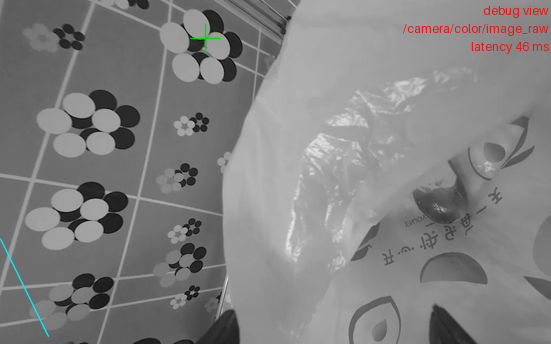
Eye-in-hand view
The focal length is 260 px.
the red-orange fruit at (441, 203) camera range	215 mm
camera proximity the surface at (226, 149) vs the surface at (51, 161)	the surface at (51, 161)
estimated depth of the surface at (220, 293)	678 mm
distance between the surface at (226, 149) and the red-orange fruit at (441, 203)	478 mm
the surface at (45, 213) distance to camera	483 mm
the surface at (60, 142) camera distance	475 mm
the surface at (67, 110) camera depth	471 mm
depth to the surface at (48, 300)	508 mm
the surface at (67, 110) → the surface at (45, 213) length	149 mm
